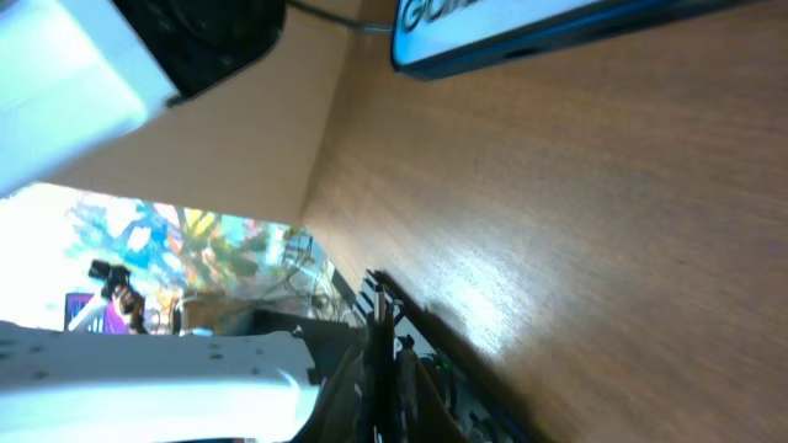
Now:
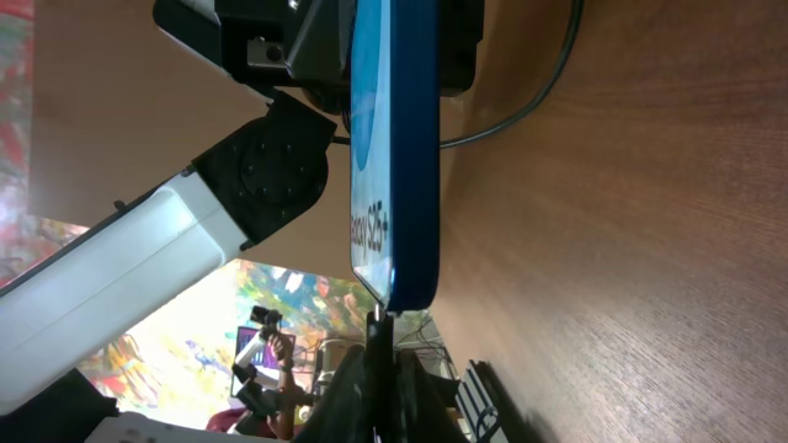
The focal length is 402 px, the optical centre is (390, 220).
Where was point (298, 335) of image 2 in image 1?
[148, 296]
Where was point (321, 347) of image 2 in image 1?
[178, 307]
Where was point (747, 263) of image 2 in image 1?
[611, 137]
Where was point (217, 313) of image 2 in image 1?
[33, 280]
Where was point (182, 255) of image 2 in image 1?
[78, 105]
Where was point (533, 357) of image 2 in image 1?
[430, 253]
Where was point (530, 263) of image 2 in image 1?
[423, 172]
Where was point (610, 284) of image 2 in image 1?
[500, 175]
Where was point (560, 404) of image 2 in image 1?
[458, 285]
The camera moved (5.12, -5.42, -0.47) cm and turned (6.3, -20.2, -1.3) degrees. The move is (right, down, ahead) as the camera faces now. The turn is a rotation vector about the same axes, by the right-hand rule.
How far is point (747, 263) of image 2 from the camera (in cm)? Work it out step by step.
Same point in image 1: (611, 137)
Lens distortion: small
Without the rotation = (611, 137) rotated by (-6.3, 20.2, 1.3) degrees = (847, 172)
Shift in x = 847 - 747 = 100 px
Pixels from centre = 847 - 390 = 457 px
Depth = (focal length · move right - pixels from centre · move ahead) / shift = (402 · 5.12 - 457 · (-0.47)) / 100 = (2058.24 - (-214.79)) / 100 = 2273.03 / 100 = 22.7 cm
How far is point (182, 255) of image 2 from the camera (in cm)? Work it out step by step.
Same point in image 1: (78, 105)
Lens distortion: small
Without the rotation = (78, 105) rotated by (-6.3, 20.2, 1.3) degrees = (268, 163)
Shift in y = 163 - 255 = -92 px
Pixels from centre = 163 - 220 = -57 px
Depth = (focal length · move down - pixels from centre · move ahead) / shift = (402 · (-5.42) - (-57) · (-0.47)) / (-92) = (-2178.84 - 26.79) / (-92) = -2205.63 / (-92) = 24.0 cm
